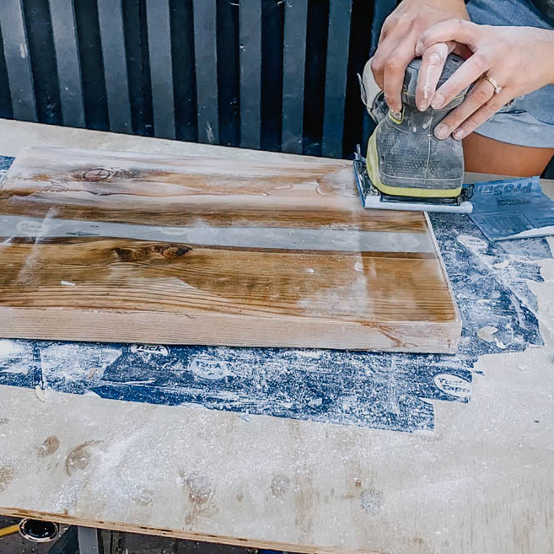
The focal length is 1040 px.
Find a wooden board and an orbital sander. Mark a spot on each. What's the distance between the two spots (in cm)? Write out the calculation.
Wooden board: at (195, 256), depth ≈ 96.9 cm
Orbital sander: at (411, 150), depth ≈ 105.6 cm
Difference across the image ≈ 23.7 cm
Depth difference = 105.6 - 96.9 = 8.7 cm
Total distance = √(difference across the image² + depth difference²) = √(23.7² + 8.7²) = 25.2 cm
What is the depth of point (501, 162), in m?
1.31
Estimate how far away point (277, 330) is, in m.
0.91
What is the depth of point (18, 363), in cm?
89.7
